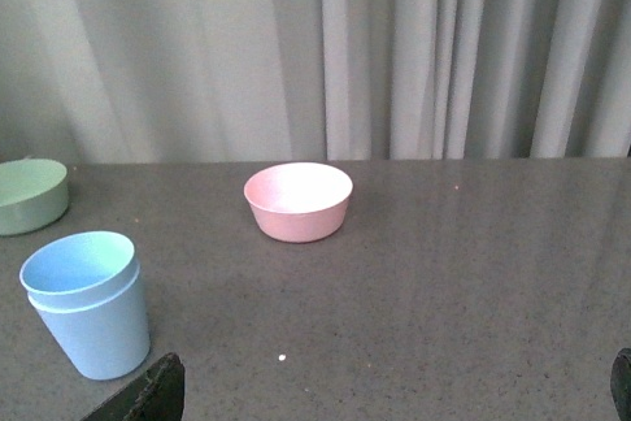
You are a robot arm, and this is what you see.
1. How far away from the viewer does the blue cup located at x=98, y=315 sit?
The camera sees the blue cup located at x=98, y=315 at a depth of 36.4 centimeters.
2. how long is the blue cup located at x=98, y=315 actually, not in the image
A ruler laid along the blue cup located at x=98, y=315 would read about 11.5 centimeters.
